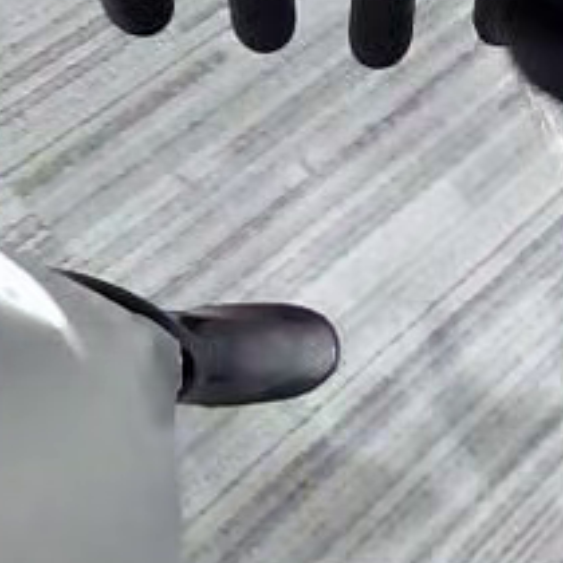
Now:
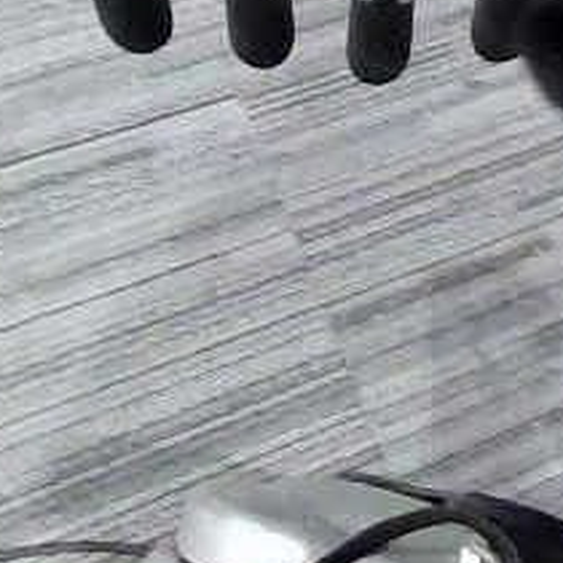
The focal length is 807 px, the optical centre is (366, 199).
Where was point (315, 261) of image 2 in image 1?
out of view
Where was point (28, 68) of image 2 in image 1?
out of view
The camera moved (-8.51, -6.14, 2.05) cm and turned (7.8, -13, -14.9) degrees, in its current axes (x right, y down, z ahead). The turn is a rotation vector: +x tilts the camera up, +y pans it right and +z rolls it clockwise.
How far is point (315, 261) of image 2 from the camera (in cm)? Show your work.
Match in image 1: out of view, so can't triangulate
Depth by eye ≈ 57.2 cm
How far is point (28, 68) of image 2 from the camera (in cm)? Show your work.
Match in image 1: out of view, so can't triangulate
Depth by eye ≈ 61.1 cm
